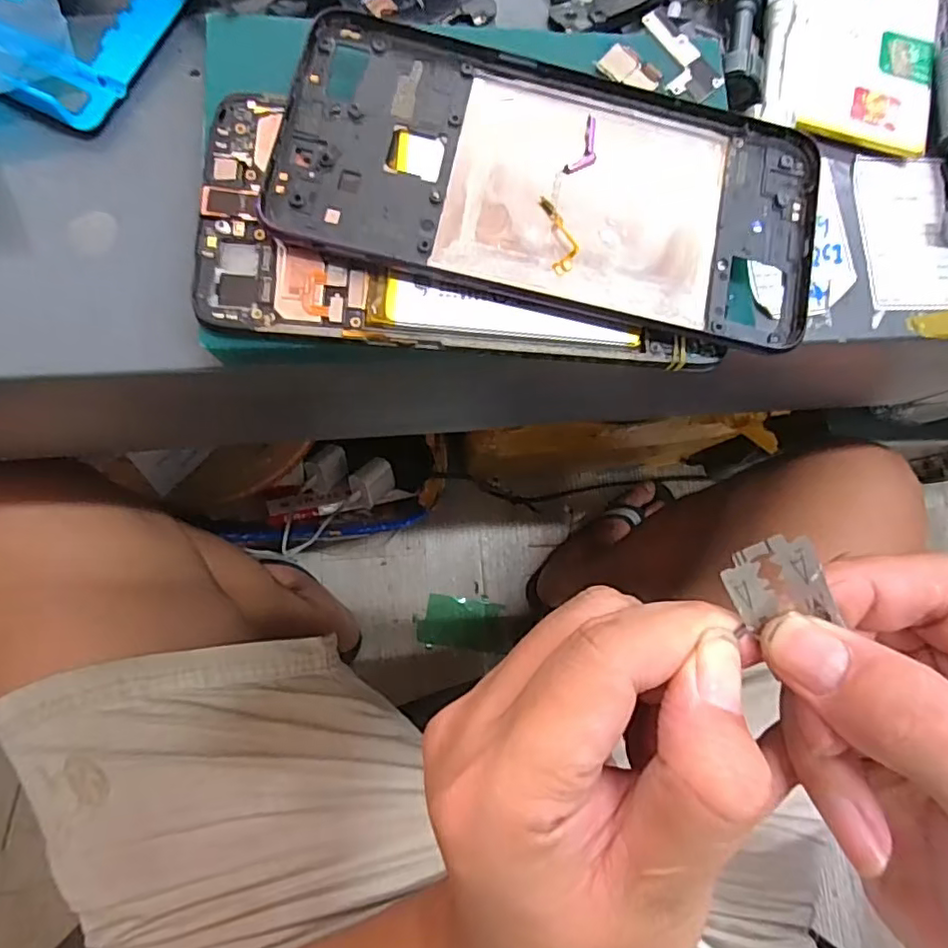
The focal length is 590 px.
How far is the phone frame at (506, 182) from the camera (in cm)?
17.3
